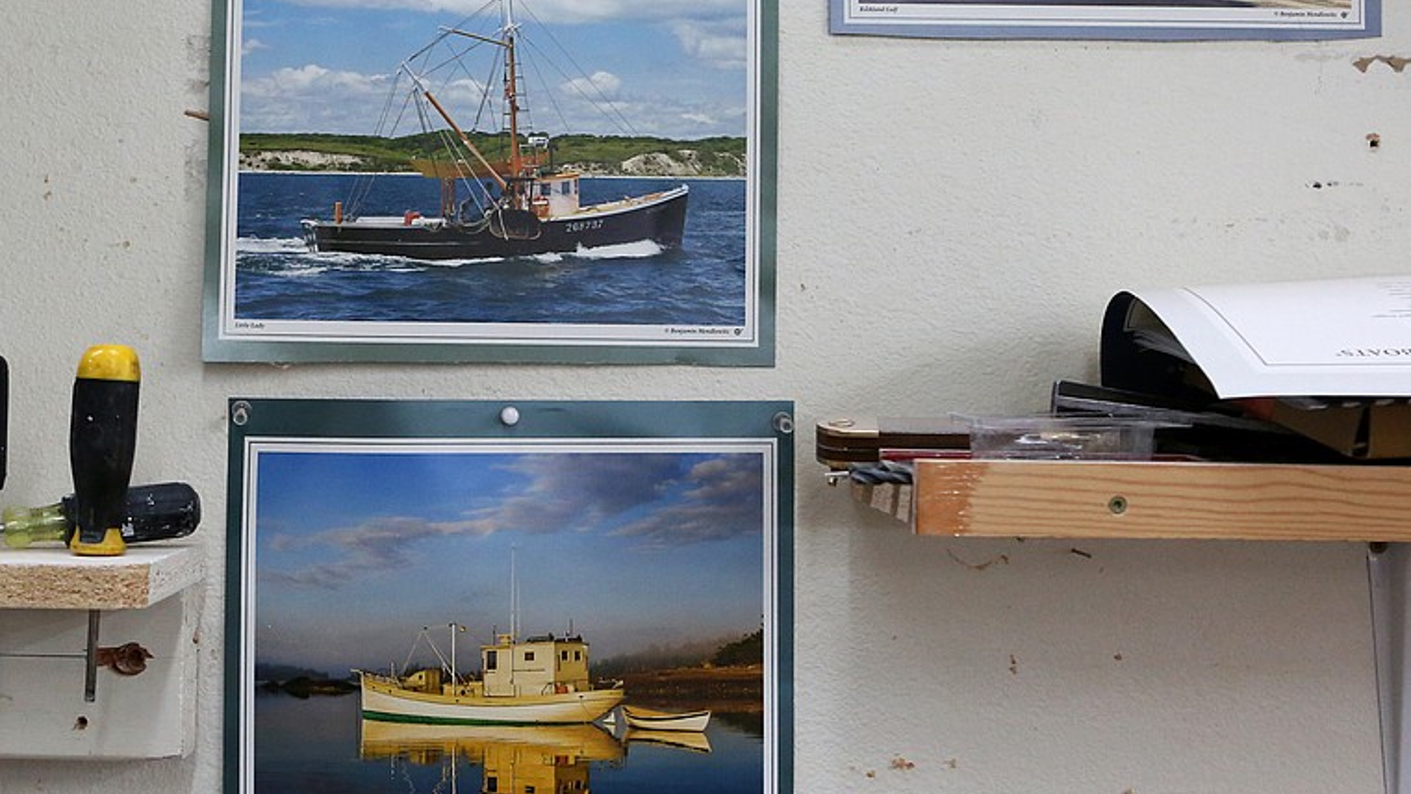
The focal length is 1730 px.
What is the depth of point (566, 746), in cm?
97.7
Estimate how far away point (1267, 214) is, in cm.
99.7
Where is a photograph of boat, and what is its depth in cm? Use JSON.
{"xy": [494, 689], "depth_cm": 97.8}
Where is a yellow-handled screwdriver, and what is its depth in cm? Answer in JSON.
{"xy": [101, 464], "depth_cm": 86.7}
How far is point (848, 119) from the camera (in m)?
0.997
